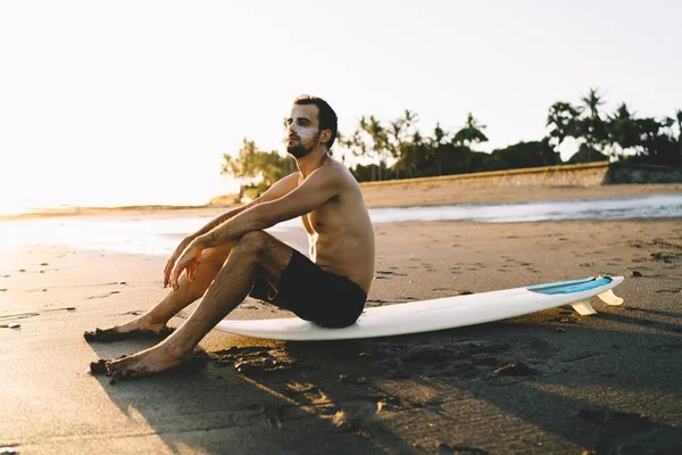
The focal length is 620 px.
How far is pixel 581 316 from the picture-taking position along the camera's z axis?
372 cm

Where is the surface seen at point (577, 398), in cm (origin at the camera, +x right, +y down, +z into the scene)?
(87, 63, 227)

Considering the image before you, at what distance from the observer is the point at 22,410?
7.42ft

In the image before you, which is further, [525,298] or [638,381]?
[525,298]

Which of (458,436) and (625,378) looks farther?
(625,378)

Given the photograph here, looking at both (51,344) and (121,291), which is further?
(121,291)

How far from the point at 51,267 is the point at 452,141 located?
48016mm

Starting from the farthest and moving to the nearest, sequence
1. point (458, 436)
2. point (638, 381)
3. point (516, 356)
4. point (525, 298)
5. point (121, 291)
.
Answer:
point (121, 291) → point (525, 298) → point (516, 356) → point (638, 381) → point (458, 436)

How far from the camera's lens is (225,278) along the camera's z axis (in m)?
2.72

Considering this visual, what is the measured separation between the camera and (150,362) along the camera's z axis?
2.66 metres

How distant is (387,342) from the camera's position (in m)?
3.18

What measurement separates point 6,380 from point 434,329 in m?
2.03

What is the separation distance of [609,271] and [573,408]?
3.59 m

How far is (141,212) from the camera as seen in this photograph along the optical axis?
25.8m

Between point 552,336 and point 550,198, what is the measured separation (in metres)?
20.6

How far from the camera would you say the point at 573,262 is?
240 inches

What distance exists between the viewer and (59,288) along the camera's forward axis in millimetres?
5203

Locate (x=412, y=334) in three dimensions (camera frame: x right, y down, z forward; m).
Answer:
(0.38, 0.57, 3.32)

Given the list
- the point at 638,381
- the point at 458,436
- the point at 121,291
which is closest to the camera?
the point at 458,436

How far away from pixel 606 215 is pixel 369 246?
1125cm

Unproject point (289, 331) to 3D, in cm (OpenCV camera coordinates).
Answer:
(-26, 52, 310)

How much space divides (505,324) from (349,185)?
1.32 meters

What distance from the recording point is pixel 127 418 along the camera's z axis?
217cm
